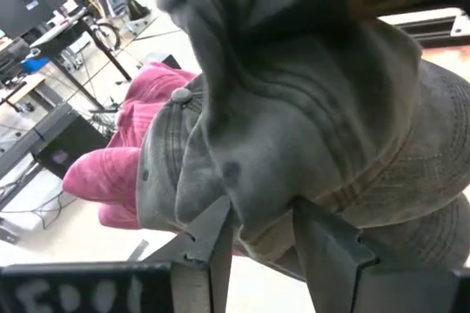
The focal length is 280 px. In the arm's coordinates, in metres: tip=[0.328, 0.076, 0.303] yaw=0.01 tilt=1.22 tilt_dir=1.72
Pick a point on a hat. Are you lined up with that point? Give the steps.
Hat: at (338, 123)
Where the gripper would land if it went straight down: (265, 208)
Error right in the picture ~ 0.034 m
Error up in the picture ~ 0.011 m
Picture right, in the arm's axes = (cos(yaw), sin(yaw)) = (cos(0.01), sin(0.01)) = (1.000, 0.010)
Picture up, in the arm's axes = (-sin(yaw), cos(yaw)) = (-0.010, 1.000)
Move = error right * picture right + error up * picture up = 0.034 * (1.000, 0.010) + 0.011 * (-0.010, 1.000) = (0.034, 0.011) m
New position = tip + move = (0.328, 0.076) + (0.034, 0.011) = (0.362, 0.087) m
Distance to move = sqrt(0.034**2 + 0.011**2) = 0.036 m
Lined up (within 0.02 m)? 0.036 >= 0.02, so no
